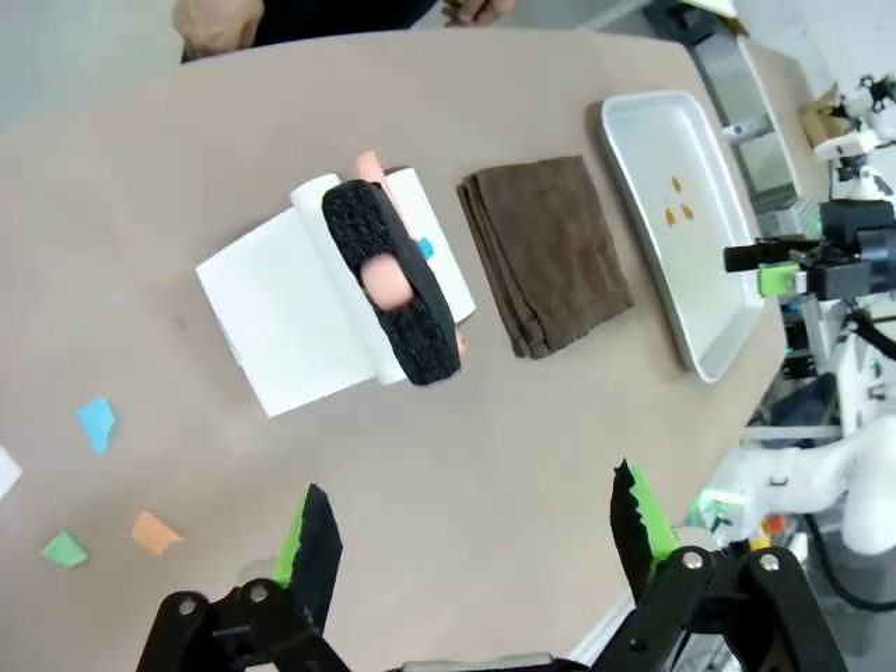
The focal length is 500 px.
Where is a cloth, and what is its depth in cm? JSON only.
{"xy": [536, 220], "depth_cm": 43.8}
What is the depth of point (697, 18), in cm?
305.5
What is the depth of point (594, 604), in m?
0.467
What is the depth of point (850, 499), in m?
0.604
